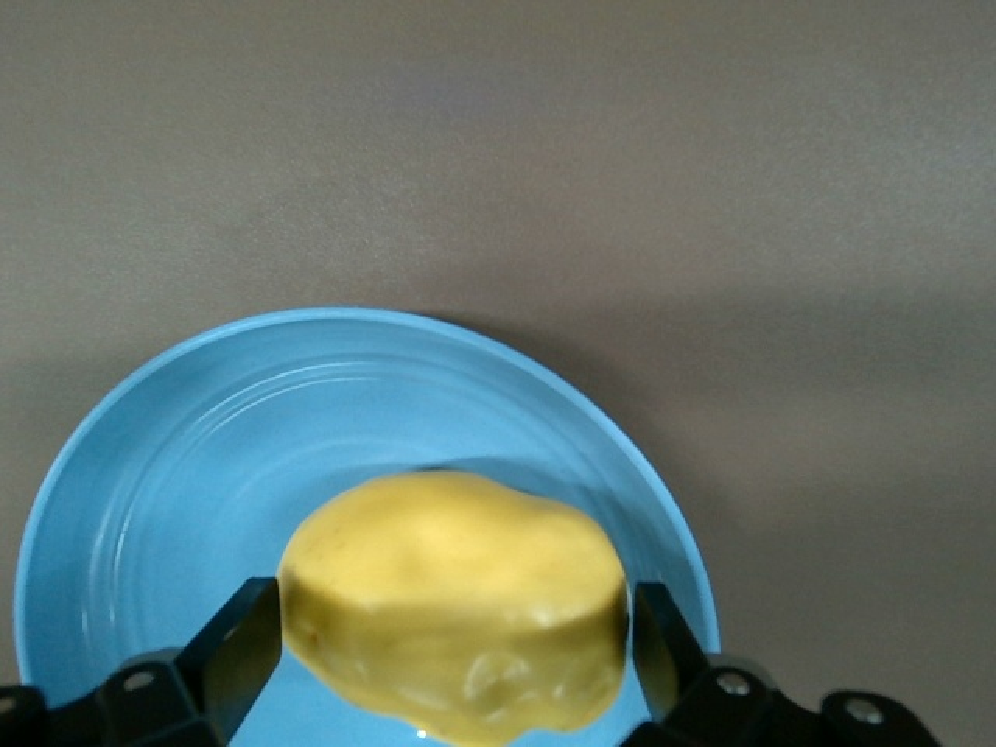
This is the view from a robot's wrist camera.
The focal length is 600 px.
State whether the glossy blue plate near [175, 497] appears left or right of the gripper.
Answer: left
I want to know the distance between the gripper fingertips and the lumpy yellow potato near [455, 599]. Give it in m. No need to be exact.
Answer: 0.03
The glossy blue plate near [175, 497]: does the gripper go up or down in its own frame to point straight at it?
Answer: up
